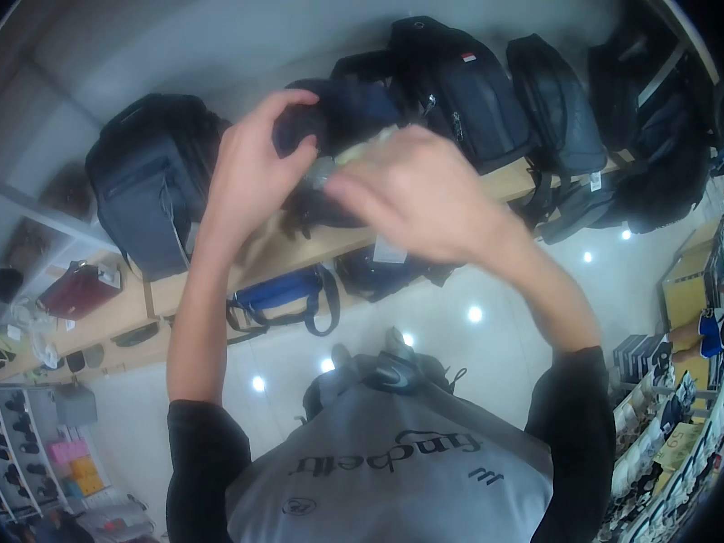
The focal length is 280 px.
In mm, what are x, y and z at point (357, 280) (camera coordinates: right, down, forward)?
(-15, 27, 826)

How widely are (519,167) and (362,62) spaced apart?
0.321m

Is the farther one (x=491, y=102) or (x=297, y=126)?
(x=491, y=102)

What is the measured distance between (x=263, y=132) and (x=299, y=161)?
4.8cm

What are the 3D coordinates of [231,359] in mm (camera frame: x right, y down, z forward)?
(-773, 529, 1478)

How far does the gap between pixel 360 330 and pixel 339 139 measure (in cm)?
125.7

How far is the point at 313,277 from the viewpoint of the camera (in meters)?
0.777

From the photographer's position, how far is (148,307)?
0.392m

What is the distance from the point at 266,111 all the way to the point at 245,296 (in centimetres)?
60.7

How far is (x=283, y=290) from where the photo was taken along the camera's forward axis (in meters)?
0.749

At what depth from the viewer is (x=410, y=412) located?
0.349 m

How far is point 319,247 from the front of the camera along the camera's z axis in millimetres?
405

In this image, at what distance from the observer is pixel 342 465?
0.234 m

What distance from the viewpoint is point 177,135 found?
24.2 cm

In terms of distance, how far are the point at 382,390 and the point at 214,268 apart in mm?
336

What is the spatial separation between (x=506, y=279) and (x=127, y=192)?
0.432 meters

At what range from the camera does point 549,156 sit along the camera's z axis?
0.373 m

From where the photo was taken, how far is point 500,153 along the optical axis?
346mm

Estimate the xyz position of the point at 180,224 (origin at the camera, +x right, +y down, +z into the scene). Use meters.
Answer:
(-0.213, -0.055, 0.275)
